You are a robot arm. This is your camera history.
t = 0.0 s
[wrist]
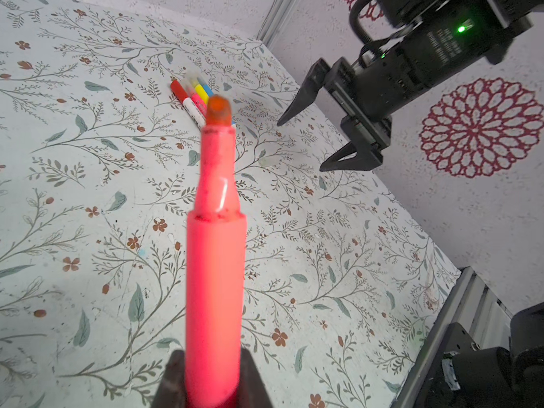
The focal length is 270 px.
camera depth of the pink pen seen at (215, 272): 0.06 m
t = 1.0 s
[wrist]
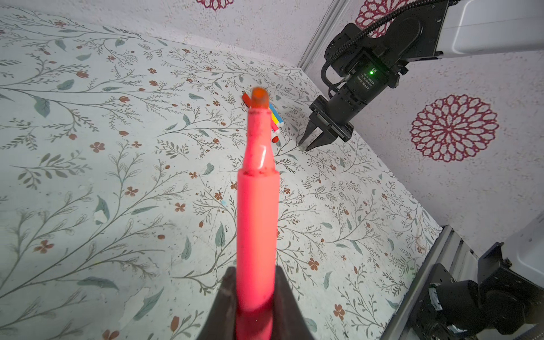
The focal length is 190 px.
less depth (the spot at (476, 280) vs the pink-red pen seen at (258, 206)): the pink-red pen seen at (258, 206)
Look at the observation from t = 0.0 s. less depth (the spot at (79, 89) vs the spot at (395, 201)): the spot at (79, 89)
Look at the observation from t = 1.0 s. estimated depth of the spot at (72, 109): 0.28 m
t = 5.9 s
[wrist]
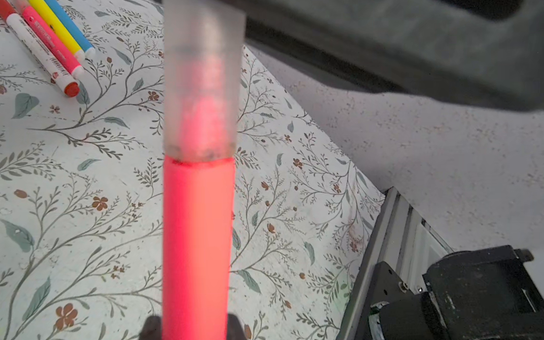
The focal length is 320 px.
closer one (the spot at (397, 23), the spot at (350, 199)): the spot at (397, 23)
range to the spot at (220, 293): 0.07 m
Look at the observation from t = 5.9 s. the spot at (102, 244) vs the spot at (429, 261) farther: the spot at (429, 261)
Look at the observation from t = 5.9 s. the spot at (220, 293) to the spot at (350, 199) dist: 0.50 m
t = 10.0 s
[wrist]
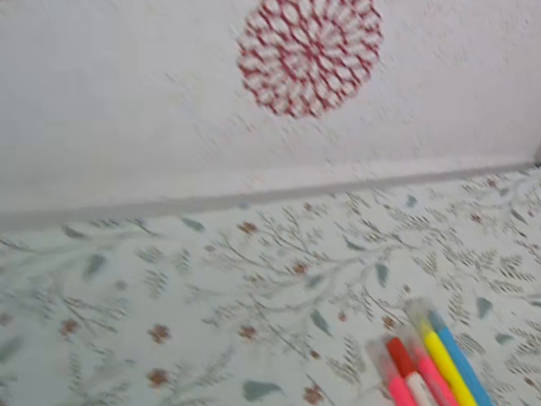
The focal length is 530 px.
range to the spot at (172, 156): 0.64 m
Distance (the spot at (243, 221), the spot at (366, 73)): 0.22 m
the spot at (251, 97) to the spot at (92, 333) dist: 0.26 m
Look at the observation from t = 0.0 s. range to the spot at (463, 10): 0.27 m
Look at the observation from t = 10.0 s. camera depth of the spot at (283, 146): 0.67 m
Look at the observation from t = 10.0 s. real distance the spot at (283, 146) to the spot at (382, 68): 0.15 m
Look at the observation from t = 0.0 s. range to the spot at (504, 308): 0.64 m
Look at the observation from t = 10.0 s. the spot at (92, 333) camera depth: 0.51 m
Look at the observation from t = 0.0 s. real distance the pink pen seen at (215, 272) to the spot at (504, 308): 0.75 m
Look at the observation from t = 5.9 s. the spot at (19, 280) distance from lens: 0.19 m
